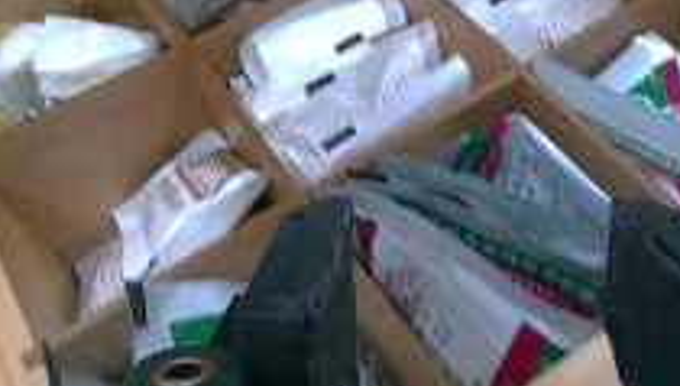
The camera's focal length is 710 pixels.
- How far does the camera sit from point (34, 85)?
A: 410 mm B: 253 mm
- B: 253 mm
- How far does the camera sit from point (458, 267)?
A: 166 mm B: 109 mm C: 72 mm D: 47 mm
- A: 166 mm
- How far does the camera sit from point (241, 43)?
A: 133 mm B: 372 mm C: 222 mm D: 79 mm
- C: 222 mm
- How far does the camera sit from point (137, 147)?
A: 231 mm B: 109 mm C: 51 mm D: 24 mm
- A: 231 mm
